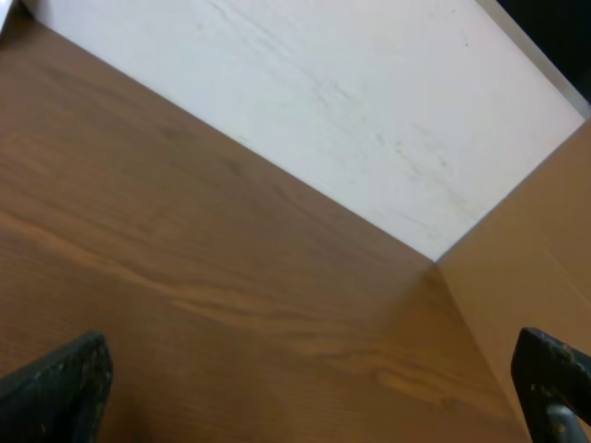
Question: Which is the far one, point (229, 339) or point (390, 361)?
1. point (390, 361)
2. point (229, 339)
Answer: 1.

